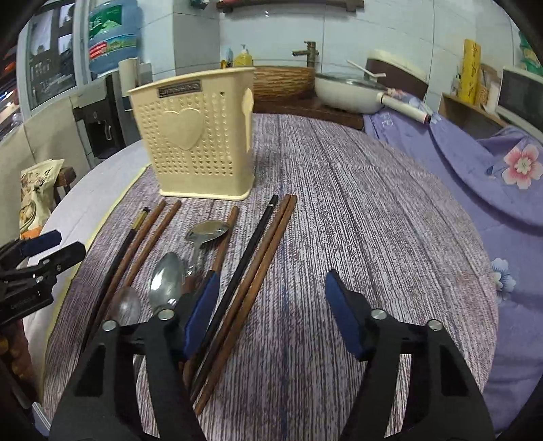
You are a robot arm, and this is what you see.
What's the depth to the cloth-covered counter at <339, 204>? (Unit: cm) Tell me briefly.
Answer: Roughly 25.3 cm from the viewpoint.
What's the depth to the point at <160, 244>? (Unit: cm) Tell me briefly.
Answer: Roughly 20.4 cm from the viewpoint.
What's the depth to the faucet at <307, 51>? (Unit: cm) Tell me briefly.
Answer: Roughly 74.6 cm from the viewpoint.
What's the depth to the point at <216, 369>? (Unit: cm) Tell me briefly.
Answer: Roughly 11.6 cm from the viewpoint.
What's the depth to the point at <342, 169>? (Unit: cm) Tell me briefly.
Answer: Roughly 31.8 cm from the viewpoint.
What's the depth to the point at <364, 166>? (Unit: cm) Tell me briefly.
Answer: Roughly 32.6 cm from the viewpoint.
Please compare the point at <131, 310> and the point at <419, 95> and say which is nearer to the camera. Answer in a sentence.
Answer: The point at <131, 310> is closer to the camera.
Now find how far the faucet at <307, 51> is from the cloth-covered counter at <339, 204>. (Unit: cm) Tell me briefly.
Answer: Around 92.4 cm, point to point.
